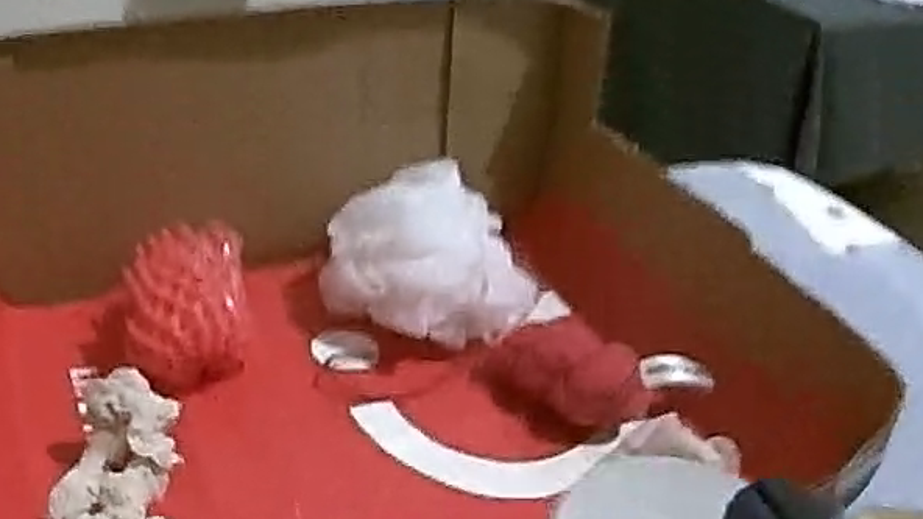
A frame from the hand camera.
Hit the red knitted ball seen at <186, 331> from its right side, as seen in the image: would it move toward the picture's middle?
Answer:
No
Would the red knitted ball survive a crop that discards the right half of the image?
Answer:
Yes
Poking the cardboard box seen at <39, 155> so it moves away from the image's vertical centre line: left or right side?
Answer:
Right
